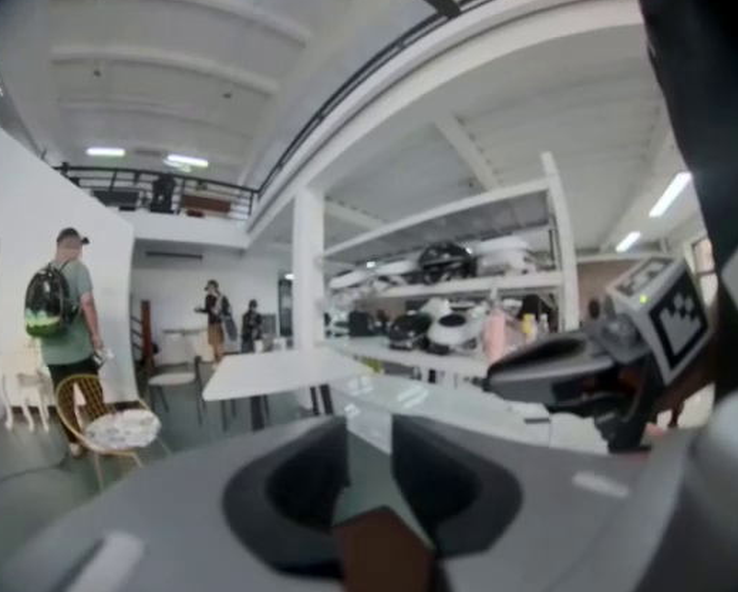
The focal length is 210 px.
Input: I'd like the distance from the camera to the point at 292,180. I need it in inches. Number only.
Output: 90.9
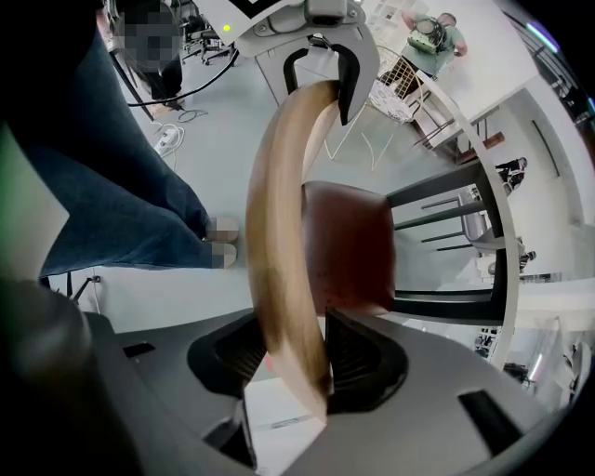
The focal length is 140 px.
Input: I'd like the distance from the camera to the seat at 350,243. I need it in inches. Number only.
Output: 13.0
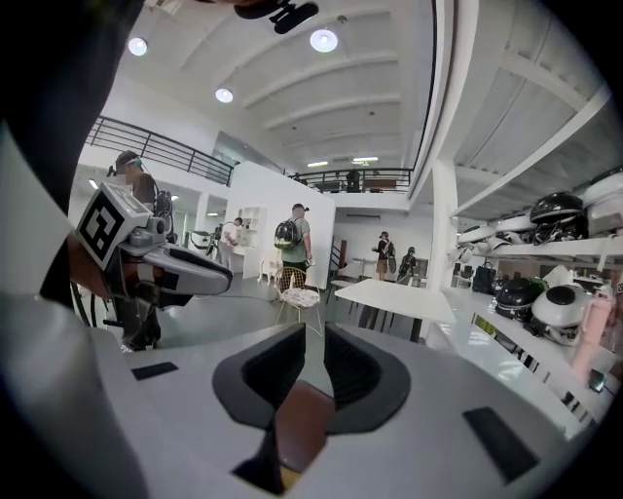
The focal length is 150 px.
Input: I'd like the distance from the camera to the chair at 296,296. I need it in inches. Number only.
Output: 59.9
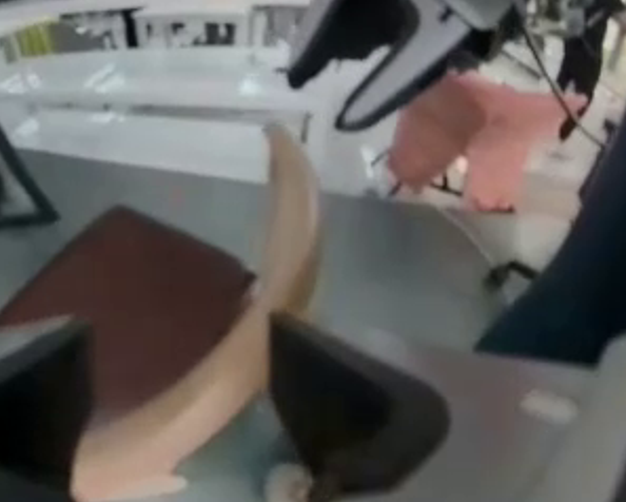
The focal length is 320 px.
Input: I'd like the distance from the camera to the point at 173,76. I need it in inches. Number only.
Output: 42.3
